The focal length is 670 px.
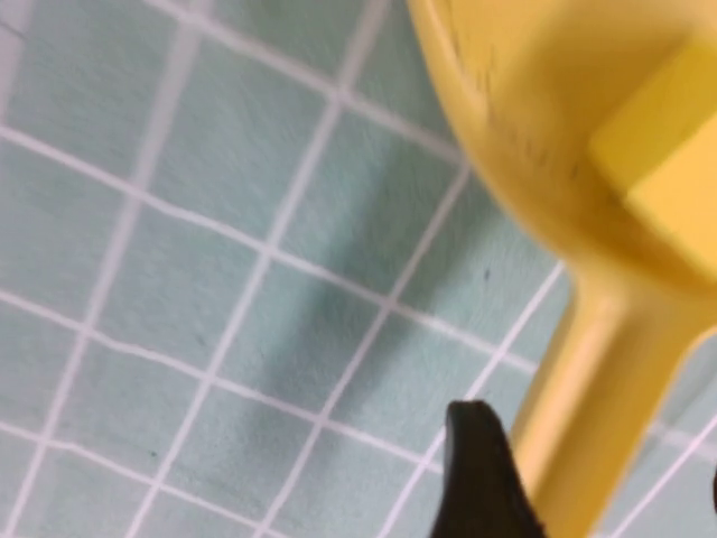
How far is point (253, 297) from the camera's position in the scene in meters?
0.209

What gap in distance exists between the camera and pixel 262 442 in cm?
23.4

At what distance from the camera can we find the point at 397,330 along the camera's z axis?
215 millimetres

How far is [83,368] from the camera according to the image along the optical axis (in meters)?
0.221

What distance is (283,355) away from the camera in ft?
0.719

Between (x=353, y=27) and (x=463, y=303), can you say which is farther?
(x=463, y=303)

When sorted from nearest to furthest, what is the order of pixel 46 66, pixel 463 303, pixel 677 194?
1. pixel 677 194
2. pixel 46 66
3. pixel 463 303

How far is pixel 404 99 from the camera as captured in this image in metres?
0.182

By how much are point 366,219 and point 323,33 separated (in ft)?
0.172

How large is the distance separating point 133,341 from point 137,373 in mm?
12

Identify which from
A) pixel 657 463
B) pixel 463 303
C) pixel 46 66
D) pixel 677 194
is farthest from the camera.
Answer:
pixel 657 463

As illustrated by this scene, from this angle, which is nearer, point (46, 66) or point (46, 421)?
point (46, 66)

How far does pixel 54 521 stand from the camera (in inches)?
9.87

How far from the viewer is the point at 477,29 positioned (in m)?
0.169

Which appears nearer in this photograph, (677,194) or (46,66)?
(677,194)

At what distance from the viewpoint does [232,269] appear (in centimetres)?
20.5

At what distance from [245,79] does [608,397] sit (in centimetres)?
13.4

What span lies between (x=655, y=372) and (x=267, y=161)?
12.5 cm

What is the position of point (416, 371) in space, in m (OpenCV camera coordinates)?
(0.020, 0.031, 0.222)

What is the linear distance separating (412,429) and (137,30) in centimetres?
15.0

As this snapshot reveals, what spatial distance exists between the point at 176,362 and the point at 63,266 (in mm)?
46

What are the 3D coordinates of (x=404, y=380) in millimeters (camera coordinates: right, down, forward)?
(17, 34, 223)

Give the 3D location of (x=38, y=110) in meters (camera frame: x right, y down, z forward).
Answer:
(-0.085, -0.045, 0.183)
